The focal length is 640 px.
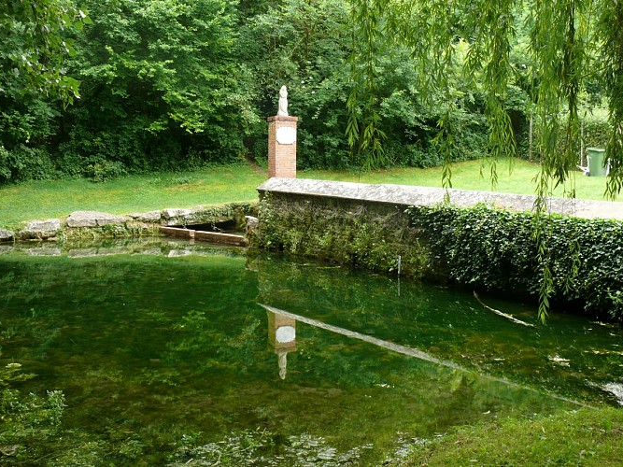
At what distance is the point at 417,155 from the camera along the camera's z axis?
2740cm

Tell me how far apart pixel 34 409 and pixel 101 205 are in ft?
50.8

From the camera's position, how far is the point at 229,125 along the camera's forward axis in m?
26.8

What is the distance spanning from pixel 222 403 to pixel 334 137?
21517 mm

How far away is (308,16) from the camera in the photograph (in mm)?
25674

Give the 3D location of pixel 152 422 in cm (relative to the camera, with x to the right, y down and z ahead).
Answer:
(-134, 159, 534)

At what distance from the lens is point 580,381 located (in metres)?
6.52

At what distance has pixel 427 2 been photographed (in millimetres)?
4927

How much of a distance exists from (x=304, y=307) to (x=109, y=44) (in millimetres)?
17665

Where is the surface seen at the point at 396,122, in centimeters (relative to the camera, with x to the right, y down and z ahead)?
(363, -473, 2729)

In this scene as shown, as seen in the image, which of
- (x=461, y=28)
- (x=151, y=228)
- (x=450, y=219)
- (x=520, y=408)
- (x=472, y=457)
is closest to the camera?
(x=472, y=457)

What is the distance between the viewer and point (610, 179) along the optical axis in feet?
15.1

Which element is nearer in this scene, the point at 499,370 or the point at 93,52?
the point at 499,370

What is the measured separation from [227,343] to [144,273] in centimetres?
528

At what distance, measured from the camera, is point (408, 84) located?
25196 mm

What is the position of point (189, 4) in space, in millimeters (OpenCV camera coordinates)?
(-4629, -8673, 24031)

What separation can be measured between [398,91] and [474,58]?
2045cm

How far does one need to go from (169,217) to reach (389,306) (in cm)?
1057

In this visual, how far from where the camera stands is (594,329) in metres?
8.66

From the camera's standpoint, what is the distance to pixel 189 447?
4.84 metres

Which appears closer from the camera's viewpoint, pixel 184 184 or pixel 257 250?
pixel 257 250

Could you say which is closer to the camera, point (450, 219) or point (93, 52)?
point (450, 219)

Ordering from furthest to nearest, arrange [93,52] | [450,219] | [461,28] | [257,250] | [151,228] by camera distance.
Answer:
[93,52] → [151,228] → [257,250] → [450,219] → [461,28]
